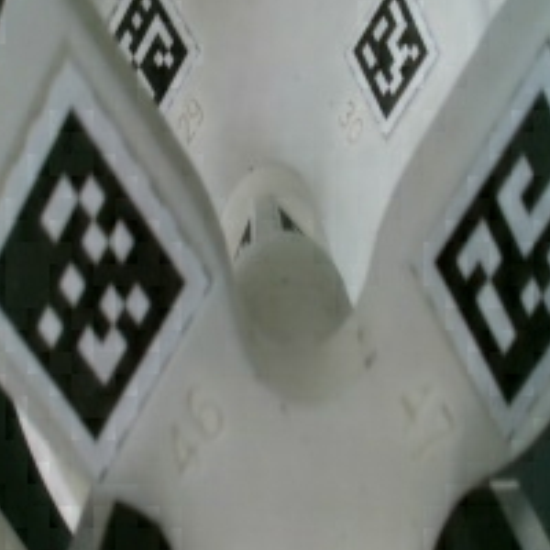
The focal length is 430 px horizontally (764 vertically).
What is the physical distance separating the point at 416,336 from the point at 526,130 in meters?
0.02

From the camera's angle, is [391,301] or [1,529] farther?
[1,529]

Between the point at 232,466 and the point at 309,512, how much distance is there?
1.4 cm

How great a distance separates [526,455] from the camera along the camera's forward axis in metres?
0.20

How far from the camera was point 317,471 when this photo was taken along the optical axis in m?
0.07

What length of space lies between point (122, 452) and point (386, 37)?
5.23 inches

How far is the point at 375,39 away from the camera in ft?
0.53

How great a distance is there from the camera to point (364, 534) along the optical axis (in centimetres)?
7.3

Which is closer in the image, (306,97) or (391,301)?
(391,301)

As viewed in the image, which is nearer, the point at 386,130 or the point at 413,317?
the point at 413,317

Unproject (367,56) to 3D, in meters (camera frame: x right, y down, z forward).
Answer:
(0.034, -0.046, 0.163)

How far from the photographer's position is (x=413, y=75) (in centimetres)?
16.5

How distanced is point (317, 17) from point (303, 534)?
0.383 ft

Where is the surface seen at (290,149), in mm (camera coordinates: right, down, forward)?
(6, -27, 167)

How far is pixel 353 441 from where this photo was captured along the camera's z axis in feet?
0.23

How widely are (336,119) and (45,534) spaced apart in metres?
0.16

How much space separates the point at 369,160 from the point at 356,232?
17mm

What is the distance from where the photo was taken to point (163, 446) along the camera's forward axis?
0.07 metres

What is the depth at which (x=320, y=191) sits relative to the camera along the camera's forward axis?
0.17 metres

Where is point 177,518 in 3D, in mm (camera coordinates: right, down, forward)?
(-15, 22, 69)

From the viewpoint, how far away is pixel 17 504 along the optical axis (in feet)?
0.62
